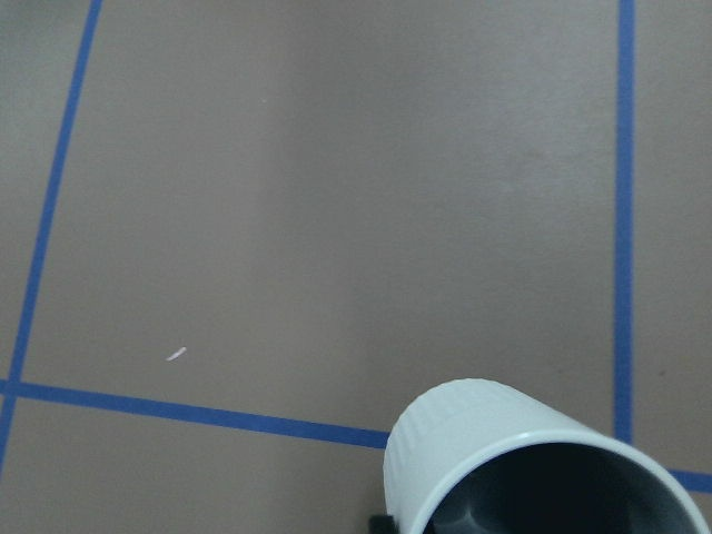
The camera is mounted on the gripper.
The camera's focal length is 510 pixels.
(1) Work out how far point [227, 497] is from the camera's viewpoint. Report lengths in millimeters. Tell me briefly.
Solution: The z-distance from the camera to point [227, 497] is 315 millimeters.
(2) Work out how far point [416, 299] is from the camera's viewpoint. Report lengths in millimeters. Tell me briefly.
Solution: The z-distance from the camera to point [416, 299] is 322 millimeters.
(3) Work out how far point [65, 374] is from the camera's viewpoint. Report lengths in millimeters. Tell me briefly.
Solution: The z-distance from the camera to point [65, 374] is 350 millimeters.
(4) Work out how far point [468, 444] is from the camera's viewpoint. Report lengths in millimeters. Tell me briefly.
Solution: The z-distance from the camera to point [468, 444] is 161 millimeters.
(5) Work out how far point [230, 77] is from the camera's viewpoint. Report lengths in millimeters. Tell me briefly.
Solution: The z-distance from the camera to point [230, 77] is 377 millimeters.
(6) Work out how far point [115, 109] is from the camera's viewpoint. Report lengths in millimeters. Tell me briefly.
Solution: The z-distance from the camera to point [115, 109] is 388 millimeters.
